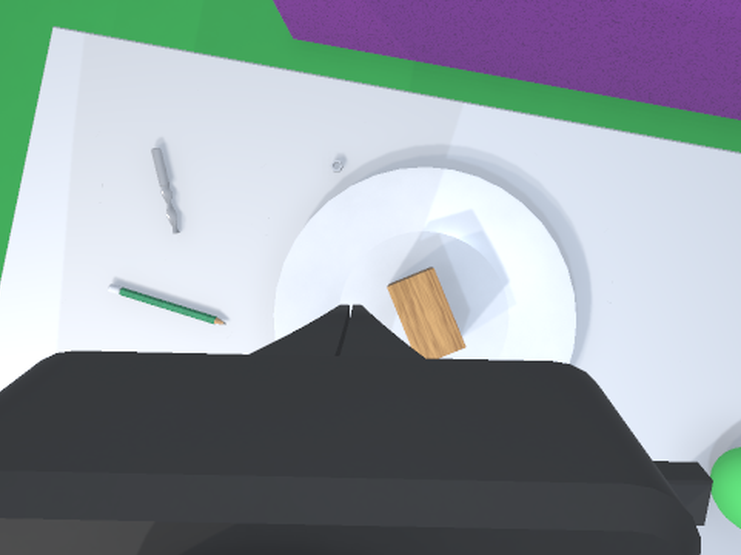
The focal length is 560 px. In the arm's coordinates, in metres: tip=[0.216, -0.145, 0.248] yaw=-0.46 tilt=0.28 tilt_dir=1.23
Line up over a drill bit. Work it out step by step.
Drill bit: pixel (165, 187)
Spot straight below the gripper: (386, 274)
Offset right in the image ≈ -0.200 m
Offset up in the image ≈ 0.073 m
Image right, in the arm's axes = (cos(yaw), sin(yaw)) = (cos(-0.46), sin(-0.46)) = (0.896, -0.444)
Image up, in the arm's axes = (-sin(yaw), cos(yaw)) = (0.444, 0.896)
Move = offset right * image right + offset up * image up = -0.200 * (0.896, -0.444) + 0.073 * (0.444, 0.896) = (-0.147, 0.154) m
Goal = tip + move = (0.216, -0.145) + (-0.147, 0.154) = (0.069, 0.009) m
Distance to move = sqrt((-0.147)^2 + 0.154^2) = 0.213 m
Lined up to begin with (within 0.02 m)? 0.213 >= 0.02, so no
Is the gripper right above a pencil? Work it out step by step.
Pencil: pixel (164, 304)
Spot straight below the gripper: (386, 274)
Offset right in the image ≈ -0.197 m
Offset up in the image ≈ -0.032 m
Image right, in the arm's axes = (cos(yaw), sin(yaw)) = (cos(-0.46), sin(-0.46)) = (0.896, -0.444)
Image up, in the arm's axes = (-sin(yaw), cos(yaw)) = (0.444, 0.896)
Move = offset right * image right + offset up * image up = -0.197 * (0.896, -0.444) + (-0.032) * (0.444, 0.896) = (-0.191, 0.059) m
Goal = tip + move = (0.216, -0.145) + (-0.191, 0.059) = (0.025, -0.086) m
Distance to move = sqrt((-0.191)^2 + 0.059^2) = 0.200 m
Lined up (within 0.02 m)? 0.200 >= 0.02, so no
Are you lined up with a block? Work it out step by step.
Block: pixel (425, 315)
Spot straight below the gripper: (386, 274)
Offset right in the image ≈ 0.034 m
Offset up in the image ≈ -0.030 m
Image right, in the arm's axes = (cos(yaw), sin(yaw)) = (cos(-0.46), sin(-0.46)) = (0.896, -0.444)
Image up, in the arm's axes = (-sin(yaw), cos(yaw)) = (0.444, 0.896)
Move = offset right * image right + offset up * image up = 0.034 * (0.896, -0.444) + (-0.030) * (0.444, 0.896) = (0.017, -0.042) m
Goal = tip + move = (0.216, -0.145) + (0.017, -0.042) = (0.233, -0.187) m
Distance to move = sqrt(0.017^2 + (-0.042)^2) = 0.045 m
Lined up (within 0.02 m)? 0.045 >= 0.02, so no
